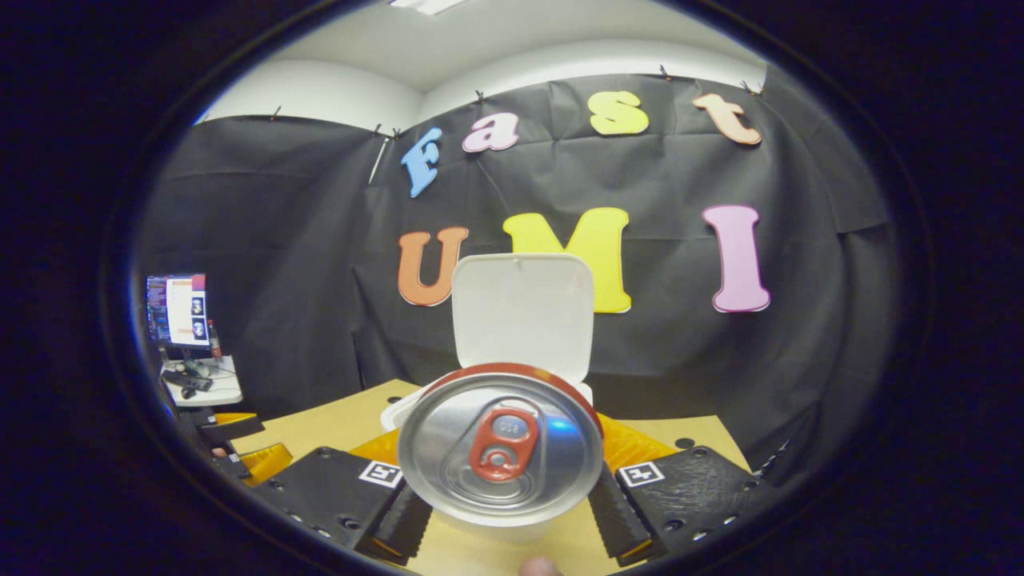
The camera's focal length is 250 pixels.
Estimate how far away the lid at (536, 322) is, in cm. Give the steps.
True span ≈ 18.6 cm
Edges: (453, 322), (593, 322)
Apparent span = 593 - 453 = 140 px
Distance = focal length * true span / apparent span = 250 * 18.6 / 140 = 33.2 cm
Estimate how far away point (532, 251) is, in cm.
70.5
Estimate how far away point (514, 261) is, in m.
0.320
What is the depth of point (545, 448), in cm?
7.2
